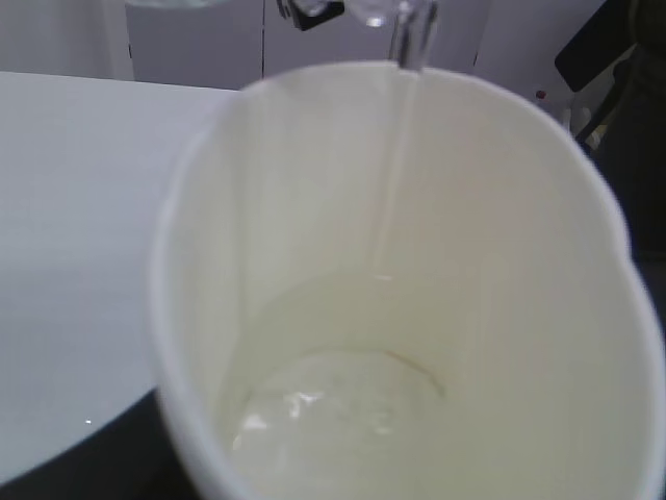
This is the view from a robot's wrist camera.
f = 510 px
Taking depth into account, what's the distance between point <205, 73> and point <272, 56>? Use meters. -> 0.21 meters
Which one is more distant from the lens: point <193, 123> or point <205, 73>? -> point <205, 73>
please estimate depth for point <497, 65>
Use meters. -> 1.89 meters
please estimate depth for point <518, 88>
Use meters. -> 1.97 meters
Range to point <272, 56>? Use meters. -> 1.55 meters
Which one is less deep in the scene, point <50, 194> or point <113, 407>? -> point <113, 407>
